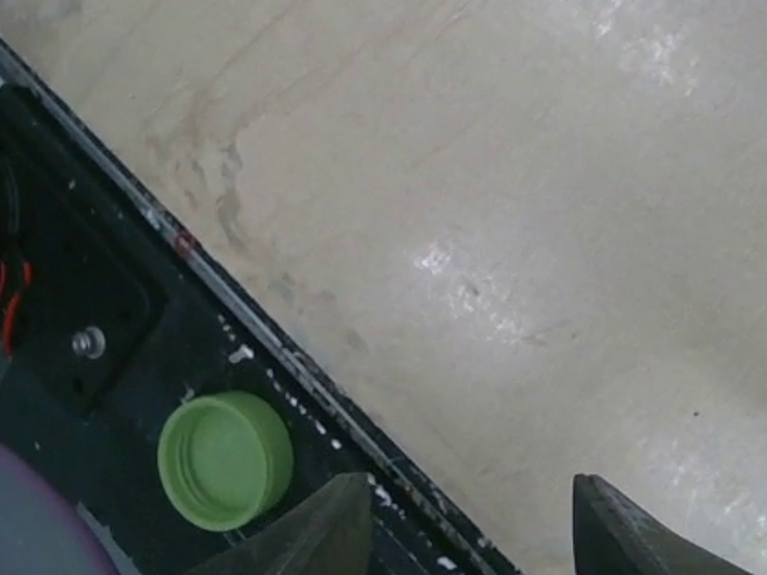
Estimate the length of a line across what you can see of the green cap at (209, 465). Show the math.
Real span ≈ 5.4 cm
Opposite edges: (163, 489), (286, 428)
Apparent span = sqrt((286 - 163)^2 + (489 - 428)^2) = 137 px
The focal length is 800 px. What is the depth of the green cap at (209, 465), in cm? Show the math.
Distance from the camera = focal length * real span / apparent span = 800 * 5.4 / 137 = 31.5 cm
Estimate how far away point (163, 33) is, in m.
0.317
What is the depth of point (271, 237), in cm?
30.3
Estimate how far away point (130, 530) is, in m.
0.329
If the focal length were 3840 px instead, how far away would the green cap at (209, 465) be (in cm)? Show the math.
Distance from the camera = focal length * real span / apparent span = 3840 * 5.4 / 137 = 151.4 cm
